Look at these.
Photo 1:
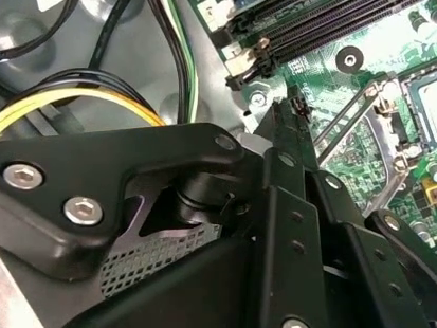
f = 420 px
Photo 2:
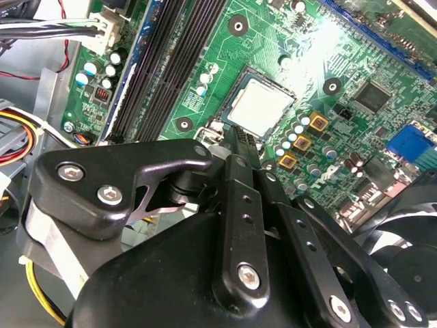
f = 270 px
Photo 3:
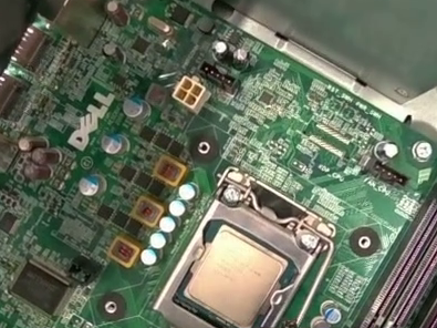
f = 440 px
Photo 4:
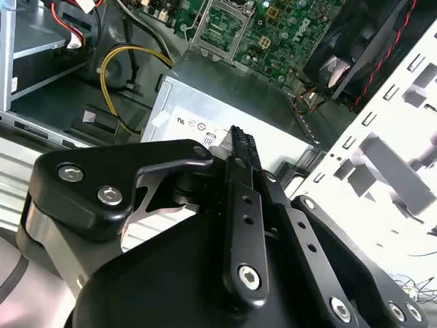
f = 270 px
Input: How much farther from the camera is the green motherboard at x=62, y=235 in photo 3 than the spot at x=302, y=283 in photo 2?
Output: 11.1cm.
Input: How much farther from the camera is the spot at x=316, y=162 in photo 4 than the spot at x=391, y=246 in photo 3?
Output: 5.8cm.
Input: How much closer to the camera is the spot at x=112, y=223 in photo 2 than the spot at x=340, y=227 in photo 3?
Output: 10.7cm.
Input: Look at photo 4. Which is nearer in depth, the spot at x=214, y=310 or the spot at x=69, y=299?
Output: The spot at x=214, y=310.
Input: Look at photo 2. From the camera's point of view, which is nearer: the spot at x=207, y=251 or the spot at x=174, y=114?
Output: The spot at x=207, y=251.
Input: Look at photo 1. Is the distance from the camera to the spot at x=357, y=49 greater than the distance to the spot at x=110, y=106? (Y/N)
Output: N.
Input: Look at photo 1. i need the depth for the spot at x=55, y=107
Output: 21.5cm.
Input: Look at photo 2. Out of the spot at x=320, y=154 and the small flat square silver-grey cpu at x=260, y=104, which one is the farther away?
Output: The spot at x=320, y=154.
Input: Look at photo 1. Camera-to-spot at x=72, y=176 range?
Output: 8.1cm.
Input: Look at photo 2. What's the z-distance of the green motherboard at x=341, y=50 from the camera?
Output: 17.1cm.
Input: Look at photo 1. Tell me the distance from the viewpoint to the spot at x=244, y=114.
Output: 20.8cm.
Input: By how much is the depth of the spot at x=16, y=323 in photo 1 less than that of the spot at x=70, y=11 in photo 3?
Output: 9.1cm.
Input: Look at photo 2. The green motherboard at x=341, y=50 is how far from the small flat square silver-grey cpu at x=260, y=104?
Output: 6.0cm.
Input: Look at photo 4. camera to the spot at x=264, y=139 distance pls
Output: 22.5cm.
